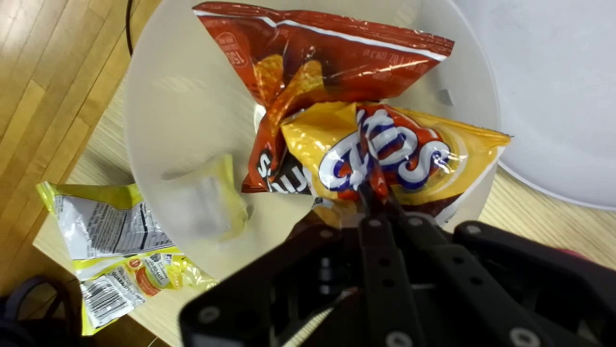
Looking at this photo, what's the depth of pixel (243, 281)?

approximately 0.098 m

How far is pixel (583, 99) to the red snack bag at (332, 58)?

approximately 0.184 m

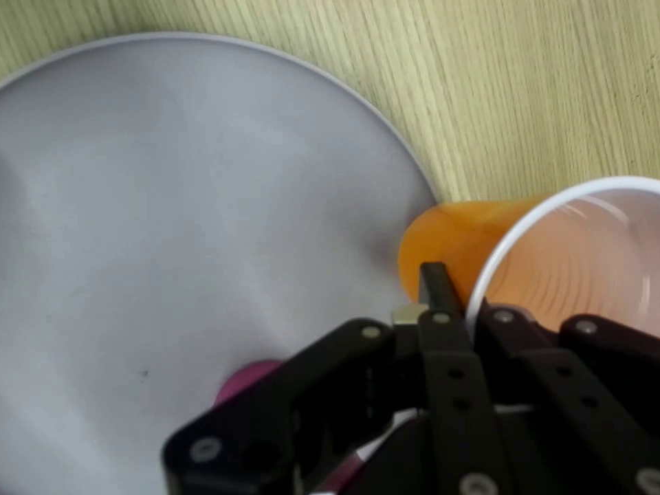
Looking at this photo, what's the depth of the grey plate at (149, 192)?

approximately 0.240 m

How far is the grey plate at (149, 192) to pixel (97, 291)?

approximately 0.054 m

